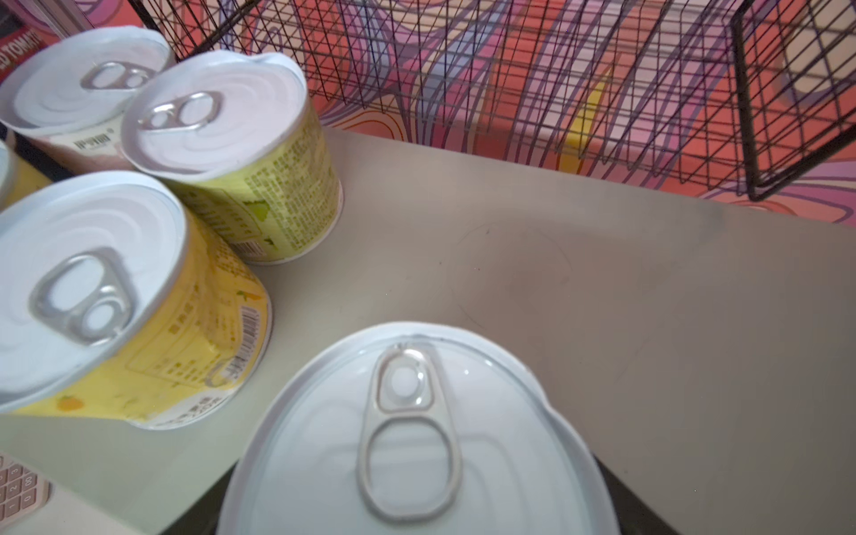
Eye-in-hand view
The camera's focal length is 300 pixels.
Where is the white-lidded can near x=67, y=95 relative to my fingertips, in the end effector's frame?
left by 6.0 in / up by 3.6 in / forward by 3.7 in
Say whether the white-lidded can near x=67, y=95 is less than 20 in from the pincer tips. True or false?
true
